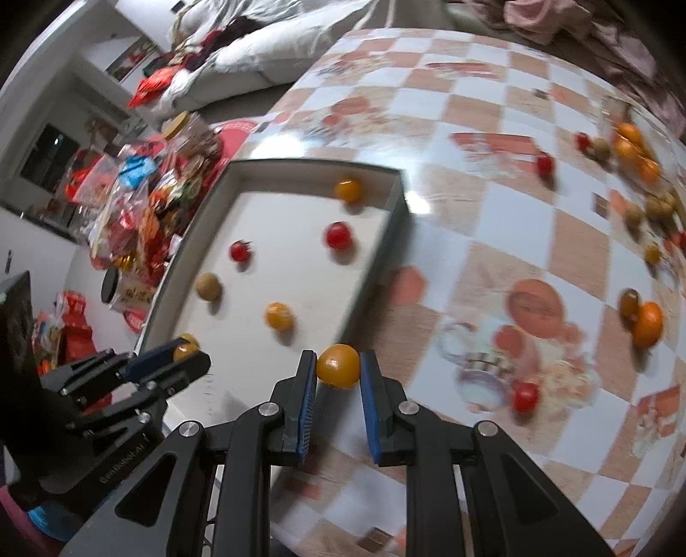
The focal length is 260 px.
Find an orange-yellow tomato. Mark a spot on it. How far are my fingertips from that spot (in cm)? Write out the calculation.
Where the fingertips would meet: pixel (339, 365), depth ≈ 12.9 cm
Orange-yellow tomato: pixel (339, 362), depth ≈ 11.2 cm
Forward = object depth - fingertip depth = 11.2 - 12.9 = -1.7 cm
Right of the fingertips ≈ 0.0 cm
Down from the fingertips ≈ -0.6 cm
Distance = √(forward² + right² + down²) = √((-1.7)² + 0.0² + (-0.6)²) = 1.8 cm
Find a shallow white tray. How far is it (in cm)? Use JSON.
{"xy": [279, 205], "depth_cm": 25.6}
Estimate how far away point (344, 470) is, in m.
0.170
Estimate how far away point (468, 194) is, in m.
0.192
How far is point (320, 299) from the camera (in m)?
0.209
